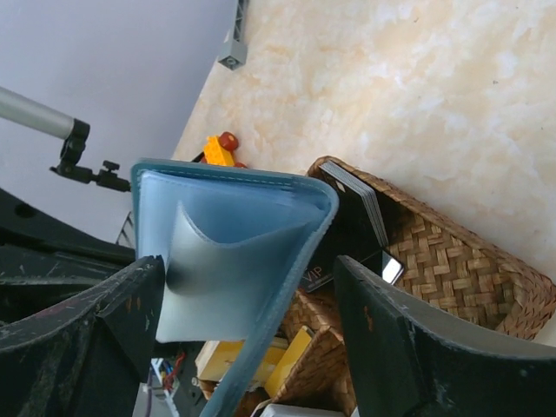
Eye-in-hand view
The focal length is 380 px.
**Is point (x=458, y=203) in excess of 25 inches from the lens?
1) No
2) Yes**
1)

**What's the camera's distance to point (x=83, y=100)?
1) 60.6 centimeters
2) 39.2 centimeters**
1)

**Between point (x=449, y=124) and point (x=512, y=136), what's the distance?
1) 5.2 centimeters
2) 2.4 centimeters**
1)

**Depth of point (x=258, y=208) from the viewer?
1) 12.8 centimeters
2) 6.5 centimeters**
1)

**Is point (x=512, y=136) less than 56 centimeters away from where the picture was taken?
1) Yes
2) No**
1)

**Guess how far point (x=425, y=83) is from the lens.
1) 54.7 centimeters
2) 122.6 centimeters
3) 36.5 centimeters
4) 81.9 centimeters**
3)

